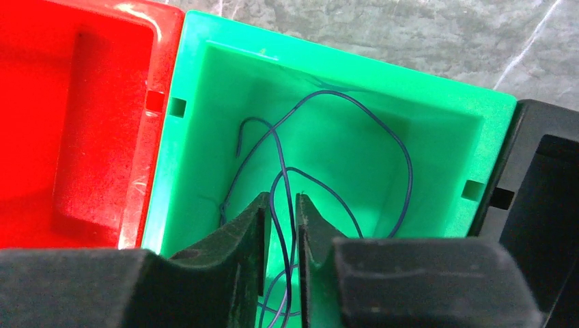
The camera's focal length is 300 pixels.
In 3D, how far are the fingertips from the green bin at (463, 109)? 0.088 m
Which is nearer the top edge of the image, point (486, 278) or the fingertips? the fingertips
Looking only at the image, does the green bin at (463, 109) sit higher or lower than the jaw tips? higher
